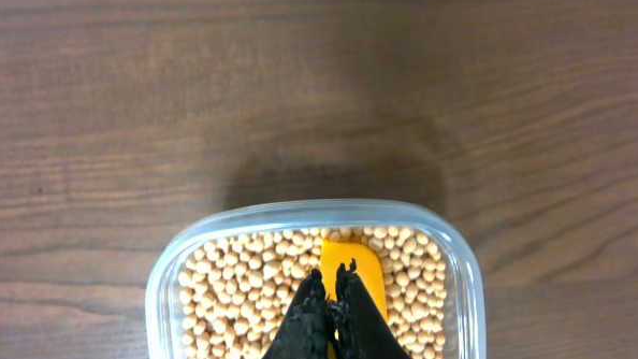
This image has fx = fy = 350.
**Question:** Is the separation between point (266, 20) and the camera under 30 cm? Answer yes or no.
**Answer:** yes

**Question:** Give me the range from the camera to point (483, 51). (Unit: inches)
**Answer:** 9.0

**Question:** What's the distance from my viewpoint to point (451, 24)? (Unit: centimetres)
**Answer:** 22.7

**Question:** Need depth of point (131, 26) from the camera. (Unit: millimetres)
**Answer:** 228

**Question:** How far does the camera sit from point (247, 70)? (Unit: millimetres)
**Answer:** 229

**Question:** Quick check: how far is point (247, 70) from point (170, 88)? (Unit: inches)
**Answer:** 2.1

